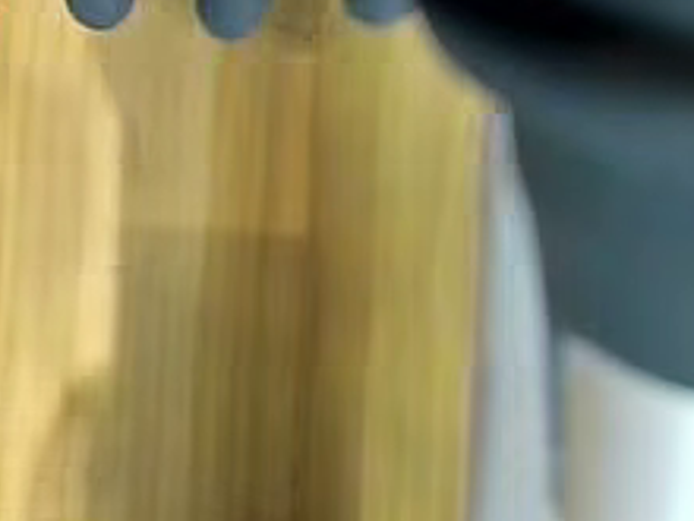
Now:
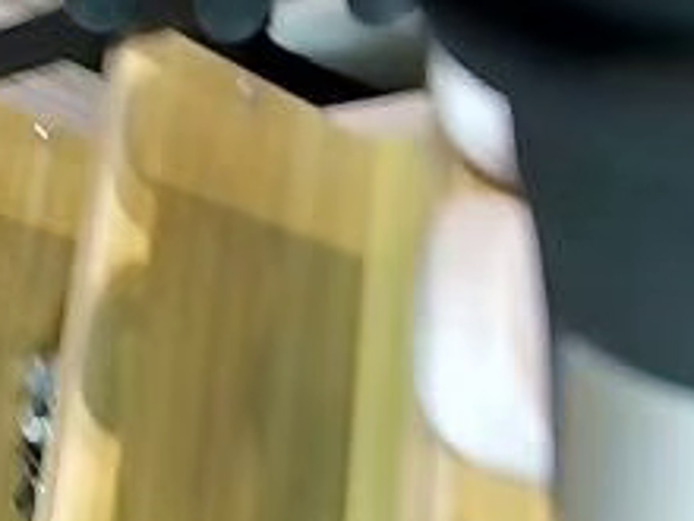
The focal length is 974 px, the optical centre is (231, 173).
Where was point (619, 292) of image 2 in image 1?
on the gripper
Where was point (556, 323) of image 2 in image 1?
on the gripper
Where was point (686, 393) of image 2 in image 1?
on the gripper
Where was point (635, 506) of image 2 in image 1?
on the gripper
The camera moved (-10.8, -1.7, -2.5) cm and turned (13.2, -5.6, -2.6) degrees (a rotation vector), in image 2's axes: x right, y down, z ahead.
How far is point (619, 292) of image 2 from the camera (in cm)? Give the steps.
Match in image 1: it moves with the camera, so can't triangulate
Depth by eye ≈ 6.5 cm
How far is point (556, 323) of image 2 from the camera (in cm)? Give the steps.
Match in image 1: it moves with the camera, so can't triangulate
Depth by eye ≈ 7.3 cm
